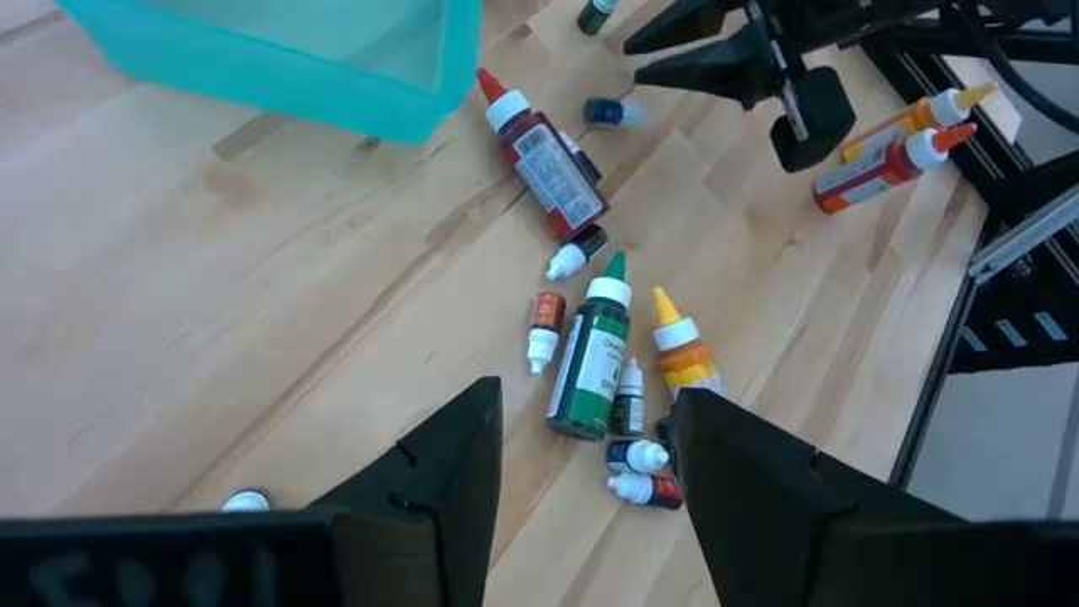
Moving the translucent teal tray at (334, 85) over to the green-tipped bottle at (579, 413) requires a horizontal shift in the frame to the right.
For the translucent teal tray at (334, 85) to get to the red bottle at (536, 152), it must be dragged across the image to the right.
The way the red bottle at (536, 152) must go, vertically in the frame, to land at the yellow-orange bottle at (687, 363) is down.
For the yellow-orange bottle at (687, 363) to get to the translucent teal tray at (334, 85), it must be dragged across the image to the left.
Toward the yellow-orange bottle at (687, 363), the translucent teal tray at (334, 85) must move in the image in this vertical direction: down.
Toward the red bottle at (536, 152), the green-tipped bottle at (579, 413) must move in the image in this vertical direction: up.
